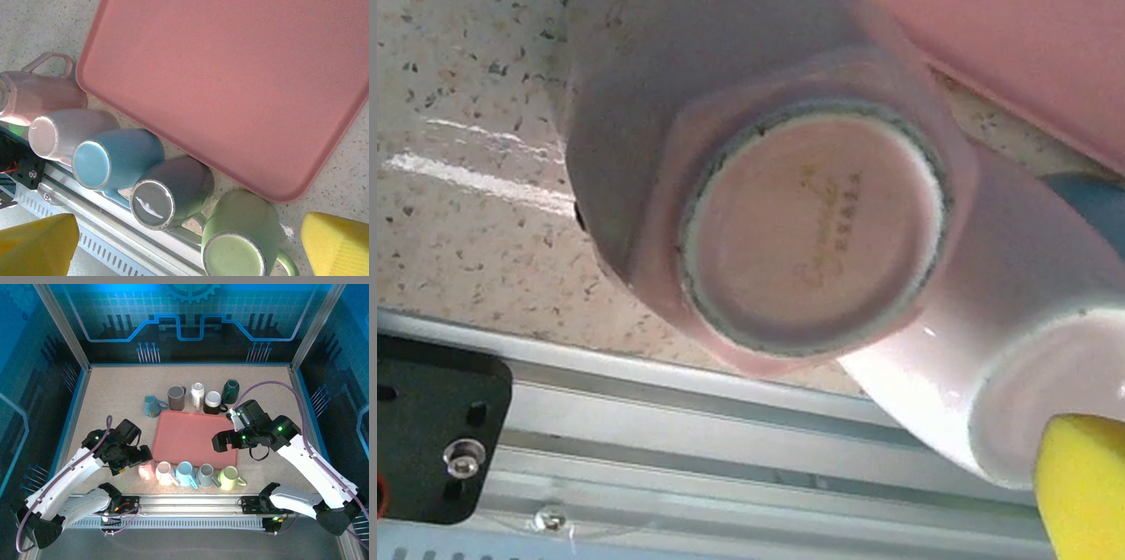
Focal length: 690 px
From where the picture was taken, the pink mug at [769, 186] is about 11 centimeters away.
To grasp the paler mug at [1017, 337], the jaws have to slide right.
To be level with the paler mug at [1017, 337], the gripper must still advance 5 centimeters.
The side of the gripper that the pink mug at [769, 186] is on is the right.
